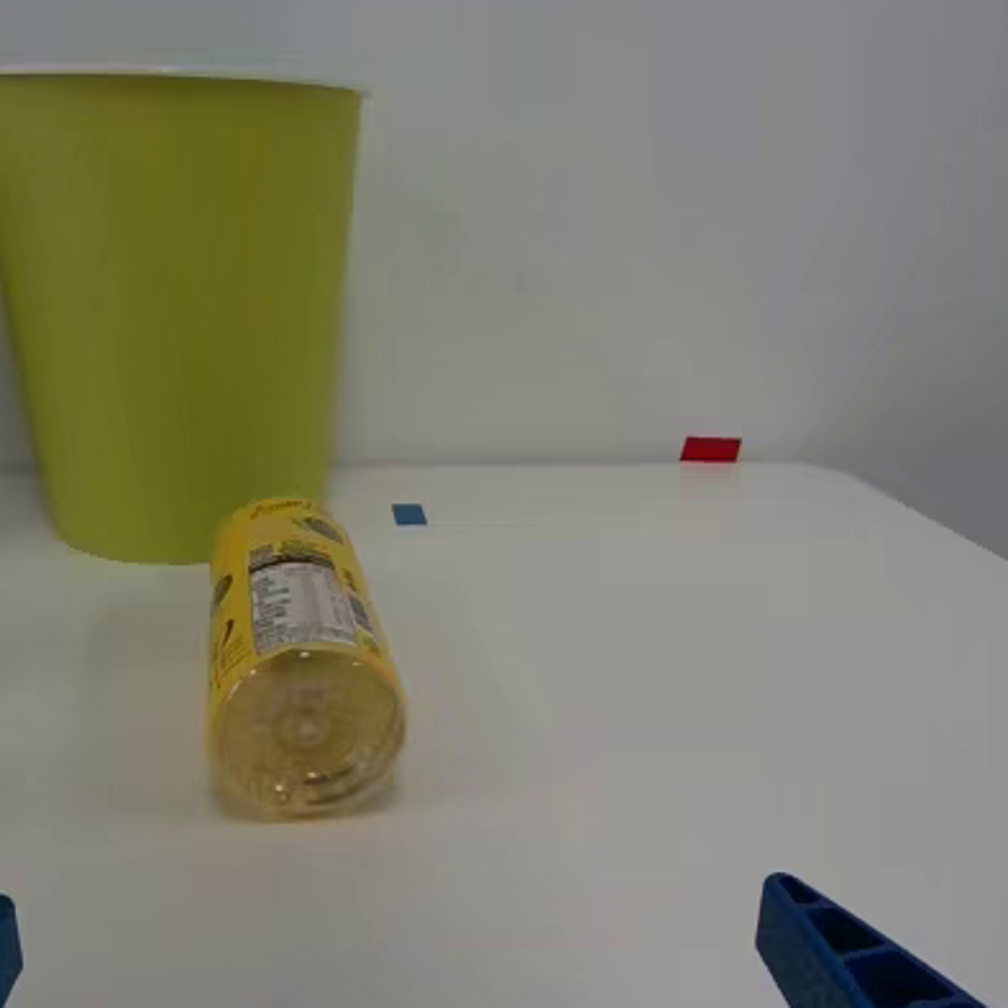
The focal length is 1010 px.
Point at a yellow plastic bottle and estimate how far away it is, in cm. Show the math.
Pixel: (305, 686)
Edge pixels: (211, 658), (390, 658)
Apparent size = 390 - 211 = 179 px
True size ≈ 5.8 cm
Distance = focal length · true size / apparent size = 1010 · 5.8 / 179 = 32.7 cm
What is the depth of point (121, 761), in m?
0.36
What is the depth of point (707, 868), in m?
0.32
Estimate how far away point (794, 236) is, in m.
0.67
